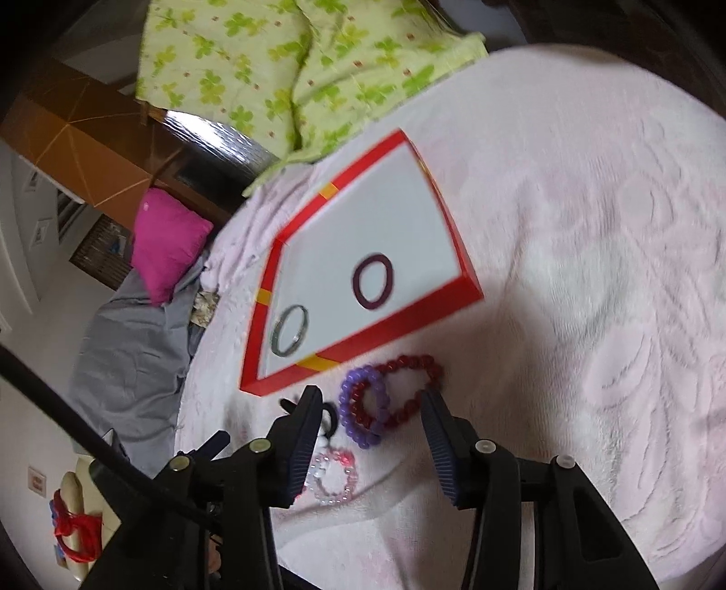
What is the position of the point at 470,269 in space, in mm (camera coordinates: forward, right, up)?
(162, 63, 31)

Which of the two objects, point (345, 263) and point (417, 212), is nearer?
point (417, 212)

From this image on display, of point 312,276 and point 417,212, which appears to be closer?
point 417,212

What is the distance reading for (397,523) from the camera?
137 millimetres

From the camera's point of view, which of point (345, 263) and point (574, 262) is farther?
point (345, 263)

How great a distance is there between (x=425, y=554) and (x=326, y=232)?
350 mm

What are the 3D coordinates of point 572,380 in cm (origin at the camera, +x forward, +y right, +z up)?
(10.6, 9.9, -2.9)

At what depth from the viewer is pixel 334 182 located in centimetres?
35.5

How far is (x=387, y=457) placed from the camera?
0.162 m

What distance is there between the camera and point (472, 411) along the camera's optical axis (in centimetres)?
13.7

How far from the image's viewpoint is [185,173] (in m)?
0.811

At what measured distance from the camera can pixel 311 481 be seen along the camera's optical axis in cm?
19.7

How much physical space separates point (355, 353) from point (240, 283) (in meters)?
0.509

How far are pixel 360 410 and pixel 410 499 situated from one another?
73mm

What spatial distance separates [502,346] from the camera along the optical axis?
141 mm

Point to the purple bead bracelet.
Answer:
(352,408)

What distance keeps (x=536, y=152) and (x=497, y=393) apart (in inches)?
8.17

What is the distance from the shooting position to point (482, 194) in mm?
202
